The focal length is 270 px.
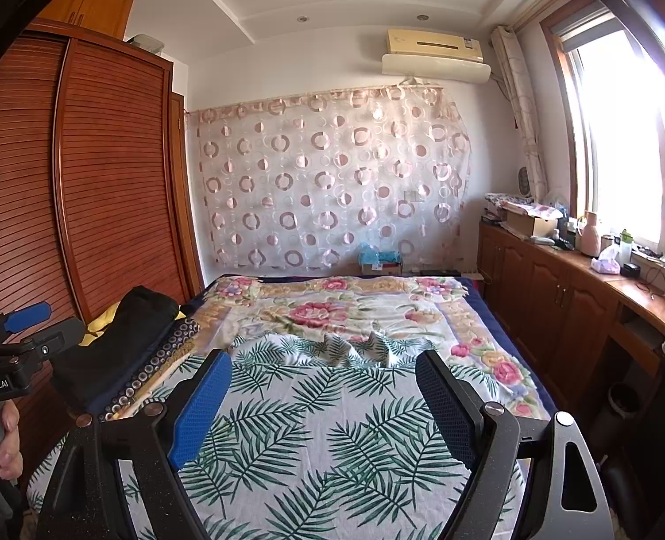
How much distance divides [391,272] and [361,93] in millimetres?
1357

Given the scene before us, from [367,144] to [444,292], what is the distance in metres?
1.220

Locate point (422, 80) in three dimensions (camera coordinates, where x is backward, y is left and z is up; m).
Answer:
(-1.680, -0.689, 1.453)

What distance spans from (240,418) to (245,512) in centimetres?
14.5

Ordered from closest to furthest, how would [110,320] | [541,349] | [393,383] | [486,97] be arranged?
[393,383] < [110,320] < [541,349] < [486,97]

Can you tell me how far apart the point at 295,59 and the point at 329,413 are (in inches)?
92.13

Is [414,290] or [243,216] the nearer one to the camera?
[414,290]

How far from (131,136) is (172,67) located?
528 millimetres

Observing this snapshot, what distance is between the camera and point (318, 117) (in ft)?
6.063

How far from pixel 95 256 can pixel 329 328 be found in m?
0.945

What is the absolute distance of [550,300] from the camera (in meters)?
1.103

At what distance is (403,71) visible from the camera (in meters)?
1.623

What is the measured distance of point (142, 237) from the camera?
1012 millimetres

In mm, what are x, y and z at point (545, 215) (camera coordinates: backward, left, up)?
(-1257, -1255, 334)

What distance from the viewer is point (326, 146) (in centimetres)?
191.2

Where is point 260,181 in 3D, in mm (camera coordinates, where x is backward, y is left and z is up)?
(-2026, 552, 690)

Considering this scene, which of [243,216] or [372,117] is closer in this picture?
[372,117]

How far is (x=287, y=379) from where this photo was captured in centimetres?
40.0

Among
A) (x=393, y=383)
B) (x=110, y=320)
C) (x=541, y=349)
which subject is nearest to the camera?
(x=393, y=383)

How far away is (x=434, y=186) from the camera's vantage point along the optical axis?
1900 millimetres

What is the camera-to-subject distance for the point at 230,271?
2276 mm

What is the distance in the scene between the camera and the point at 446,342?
2.920 ft

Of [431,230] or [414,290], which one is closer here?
[414,290]
